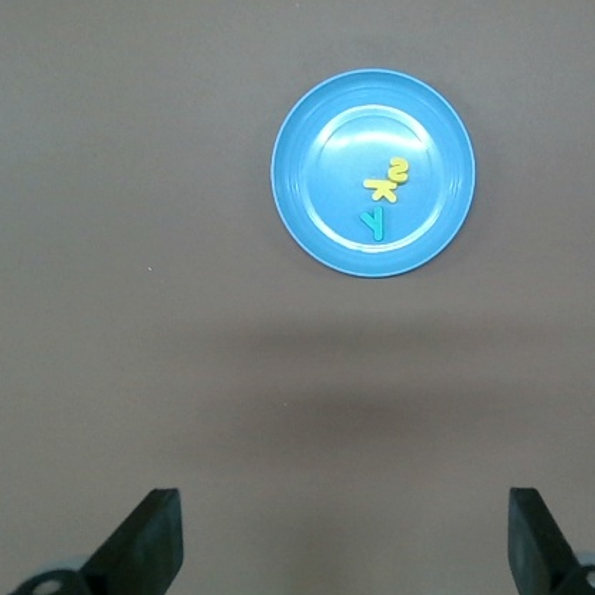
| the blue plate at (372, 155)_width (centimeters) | 20 |
